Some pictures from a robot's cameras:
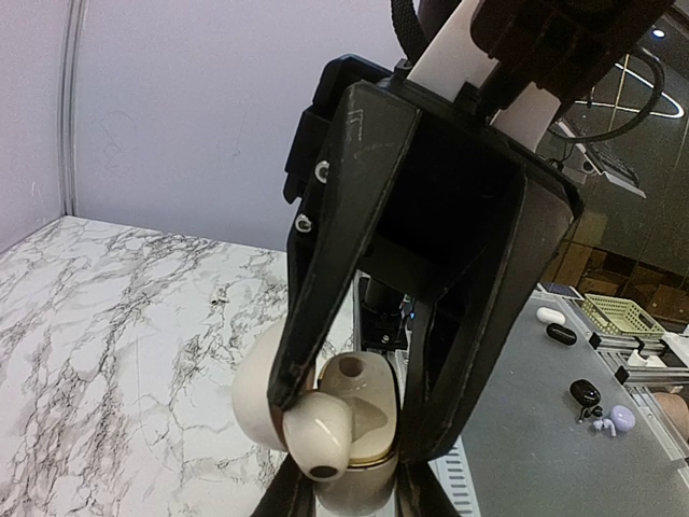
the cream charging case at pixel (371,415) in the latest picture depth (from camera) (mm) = 80
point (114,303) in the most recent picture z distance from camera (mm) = 463
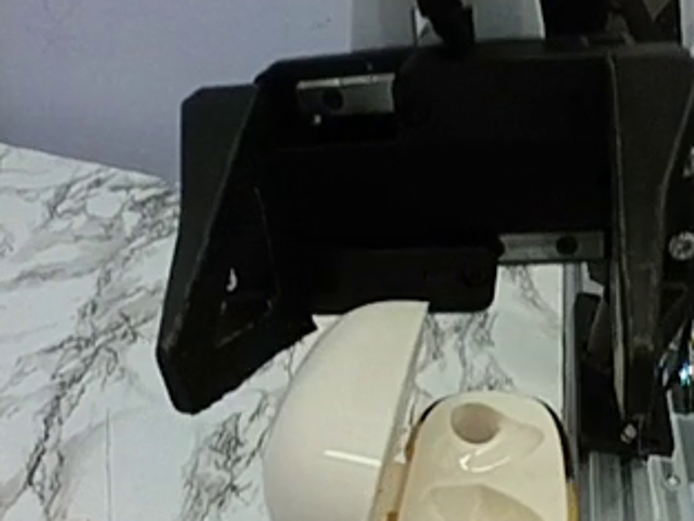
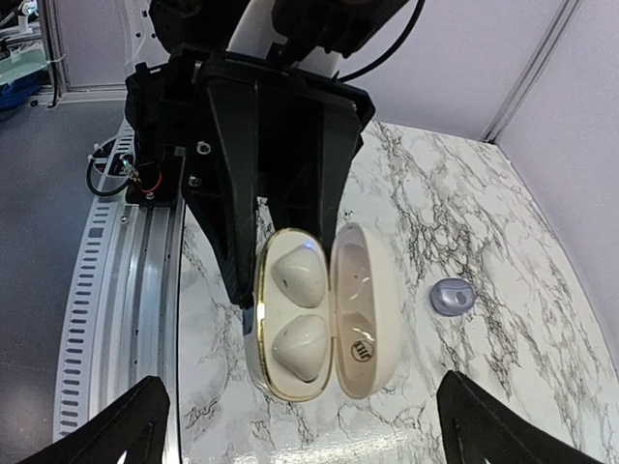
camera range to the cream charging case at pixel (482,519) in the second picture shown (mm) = 84
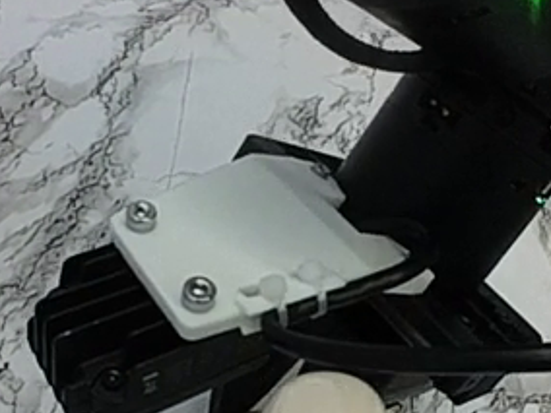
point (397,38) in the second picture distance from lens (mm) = 188
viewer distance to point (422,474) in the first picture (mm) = 71
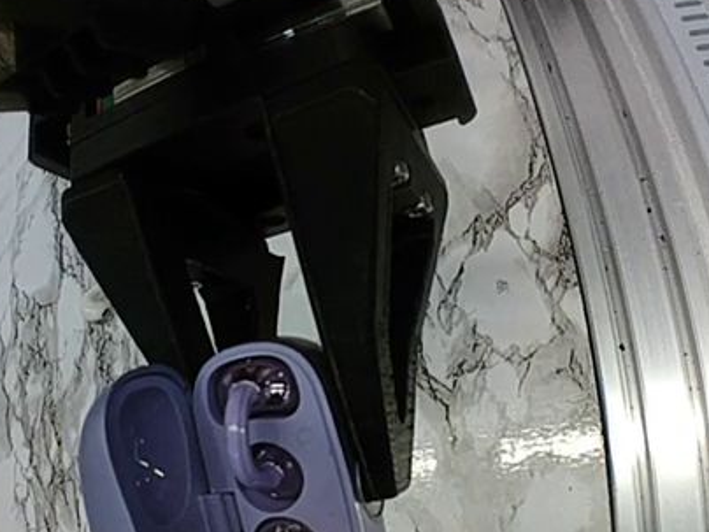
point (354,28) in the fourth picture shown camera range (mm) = 506
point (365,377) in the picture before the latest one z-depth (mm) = 164
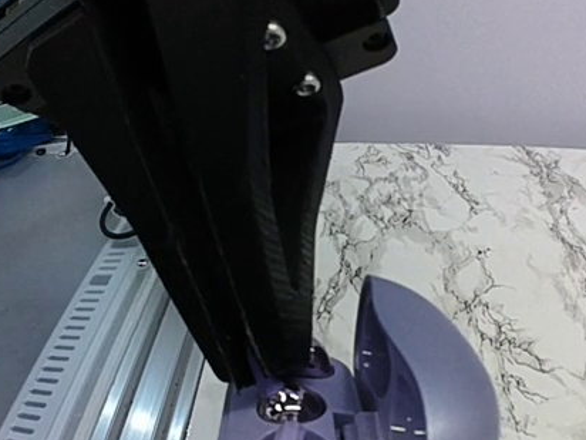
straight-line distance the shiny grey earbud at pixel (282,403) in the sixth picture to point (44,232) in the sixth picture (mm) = 467
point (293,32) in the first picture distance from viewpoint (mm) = 592
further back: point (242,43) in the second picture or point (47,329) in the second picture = point (242,43) in the second picture
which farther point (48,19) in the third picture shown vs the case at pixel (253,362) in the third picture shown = point (48,19) in the third picture shown
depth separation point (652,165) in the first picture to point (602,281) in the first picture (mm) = 494
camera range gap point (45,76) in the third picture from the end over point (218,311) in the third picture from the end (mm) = 217
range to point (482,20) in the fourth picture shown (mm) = 106
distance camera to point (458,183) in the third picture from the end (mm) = 167
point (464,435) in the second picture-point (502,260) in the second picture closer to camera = point (464,435) in the second picture
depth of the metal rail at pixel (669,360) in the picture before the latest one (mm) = 236
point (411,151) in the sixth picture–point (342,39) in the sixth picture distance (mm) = 503
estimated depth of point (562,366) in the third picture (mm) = 372
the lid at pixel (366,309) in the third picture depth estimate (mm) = 90
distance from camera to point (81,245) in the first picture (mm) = 582
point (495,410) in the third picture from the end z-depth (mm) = 296
